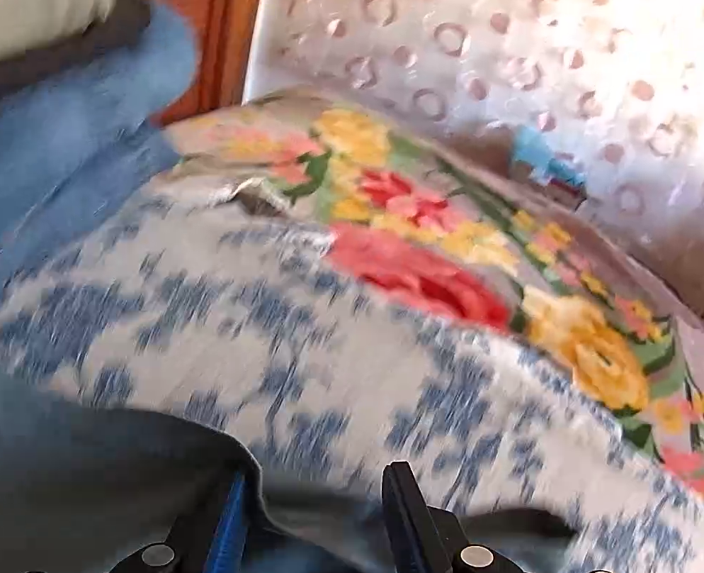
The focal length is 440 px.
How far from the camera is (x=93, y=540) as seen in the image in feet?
0.335

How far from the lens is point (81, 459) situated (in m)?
0.122

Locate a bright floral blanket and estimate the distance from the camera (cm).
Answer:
(461, 249), 84.2 cm

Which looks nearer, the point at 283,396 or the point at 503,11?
the point at 283,396

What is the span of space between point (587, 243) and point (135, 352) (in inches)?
44.49

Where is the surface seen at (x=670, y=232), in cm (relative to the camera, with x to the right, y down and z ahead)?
(135.7, -29.5, 150.4)

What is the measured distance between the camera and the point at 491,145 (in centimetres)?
169.8

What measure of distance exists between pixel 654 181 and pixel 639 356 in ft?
3.605

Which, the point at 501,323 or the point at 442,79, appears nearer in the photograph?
the point at 501,323

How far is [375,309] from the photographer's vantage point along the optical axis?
0.737 feet

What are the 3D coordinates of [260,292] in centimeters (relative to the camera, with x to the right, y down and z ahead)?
(-4.4, 0.2, 20.8)

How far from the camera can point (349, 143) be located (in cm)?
102.5

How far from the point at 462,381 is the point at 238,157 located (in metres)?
0.730

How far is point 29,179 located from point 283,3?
198.5 cm

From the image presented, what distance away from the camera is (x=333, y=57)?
1733mm

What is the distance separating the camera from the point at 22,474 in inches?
4.35

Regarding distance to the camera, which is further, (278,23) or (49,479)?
(278,23)

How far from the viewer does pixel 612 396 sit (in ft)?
2.164
